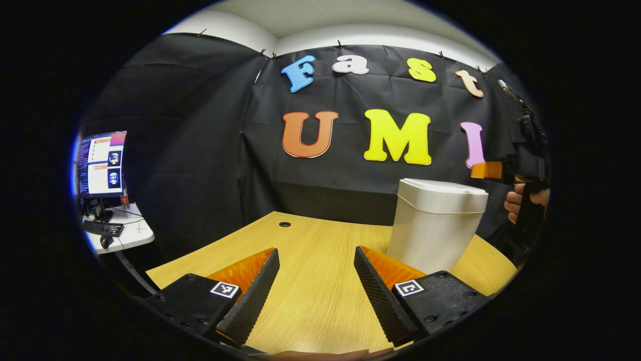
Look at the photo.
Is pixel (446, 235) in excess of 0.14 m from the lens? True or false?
true
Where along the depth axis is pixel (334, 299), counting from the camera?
~0.26 m
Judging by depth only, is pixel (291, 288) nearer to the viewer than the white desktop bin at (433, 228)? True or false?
false
